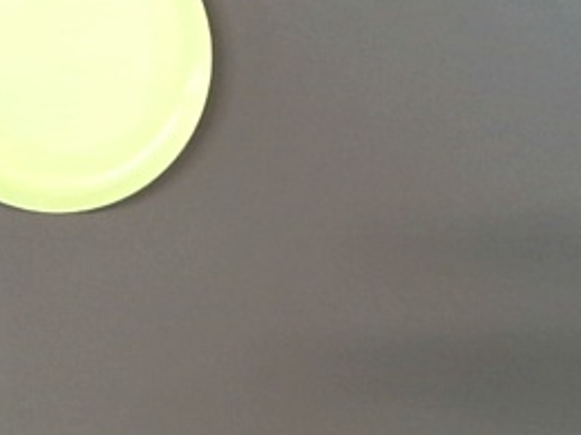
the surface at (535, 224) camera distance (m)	0.558
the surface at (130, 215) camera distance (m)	0.530
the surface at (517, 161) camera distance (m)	0.547
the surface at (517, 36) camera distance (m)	0.530
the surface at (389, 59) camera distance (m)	0.525
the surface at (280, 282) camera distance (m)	0.550
